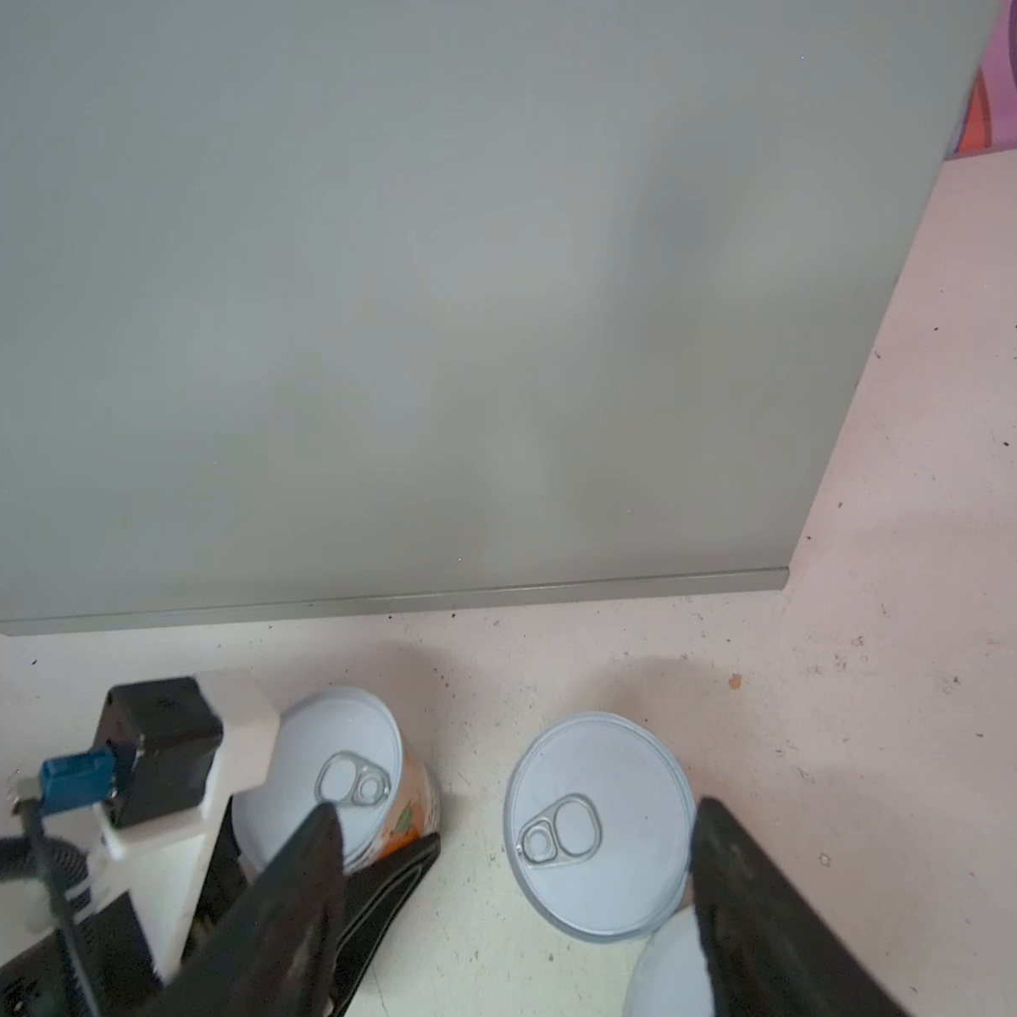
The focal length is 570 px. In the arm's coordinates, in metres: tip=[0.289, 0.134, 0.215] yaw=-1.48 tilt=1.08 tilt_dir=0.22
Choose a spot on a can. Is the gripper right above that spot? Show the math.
Can: at (344, 757)
Going straight down, the gripper lands at: (594, 880)
Offset right in the image ≈ -0.107 m
Offset up in the image ≈ 0.046 m
Image right, in the arm's axes = (cos(yaw), sin(yaw)) = (cos(-1.48), sin(-1.48)) = (0.091, -0.996)
Image up, in the arm's axes = (-sin(yaw), cos(yaw)) = (0.996, 0.091)
Move = offset right × image right + offset up × image up = -0.107 × (0.091, -0.996) + 0.046 × (0.996, 0.091) = (0.036, 0.111) m
Goal = tip + move = (0.289, 0.134) + (0.036, 0.111) = (0.325, 0.245) m
Length of the move = √(0.036² + 0.111²) = 0.117 m
Lined up (within 0.02 m)? 0.117 ≥ 0.02, so no
